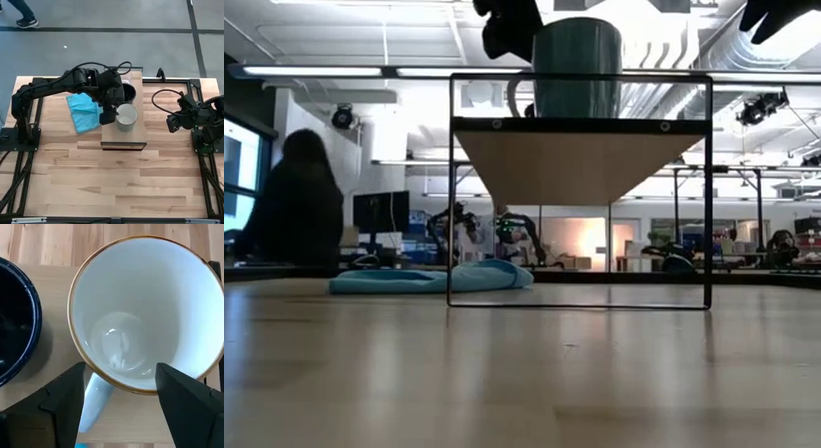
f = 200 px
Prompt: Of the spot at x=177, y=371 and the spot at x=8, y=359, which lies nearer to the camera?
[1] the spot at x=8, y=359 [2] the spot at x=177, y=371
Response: [2] the spot at x=177, y=371

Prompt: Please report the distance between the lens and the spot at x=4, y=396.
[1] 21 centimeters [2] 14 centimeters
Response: [1] 21 centimeters

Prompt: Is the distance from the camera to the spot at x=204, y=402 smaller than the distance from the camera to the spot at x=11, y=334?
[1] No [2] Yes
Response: [2] Yes

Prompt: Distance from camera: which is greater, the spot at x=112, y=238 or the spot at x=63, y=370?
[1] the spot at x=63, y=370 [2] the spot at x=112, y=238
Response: [2] the spot at x=112, y=238

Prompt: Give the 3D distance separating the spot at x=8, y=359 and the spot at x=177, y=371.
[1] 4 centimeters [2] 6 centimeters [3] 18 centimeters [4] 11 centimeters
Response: [3] 18 centimeters

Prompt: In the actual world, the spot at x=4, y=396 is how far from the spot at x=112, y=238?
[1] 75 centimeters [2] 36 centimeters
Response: [2] 36 centimeters

